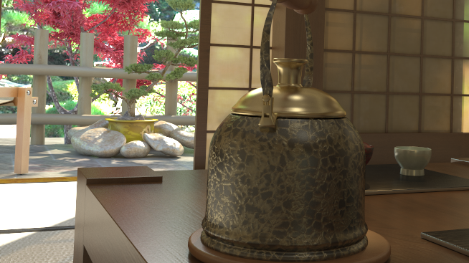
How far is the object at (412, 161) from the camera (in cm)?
127.6
